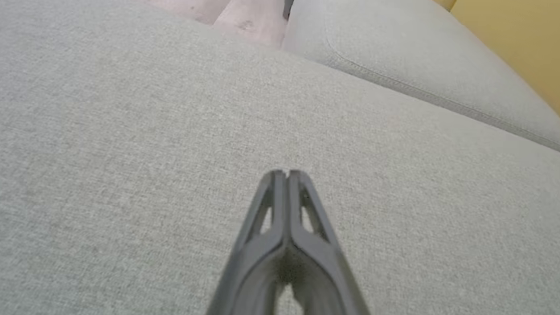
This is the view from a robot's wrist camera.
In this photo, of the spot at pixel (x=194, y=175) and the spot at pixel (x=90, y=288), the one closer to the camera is the spot at pixel (x=90, y=288).
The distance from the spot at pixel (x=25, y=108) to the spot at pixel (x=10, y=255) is 10.0 centimeters.
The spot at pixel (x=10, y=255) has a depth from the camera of 15.8 centimeters.
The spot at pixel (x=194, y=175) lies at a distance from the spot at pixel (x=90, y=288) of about 8.2 centimeters.
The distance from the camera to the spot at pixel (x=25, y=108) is 22.3 centimeters.
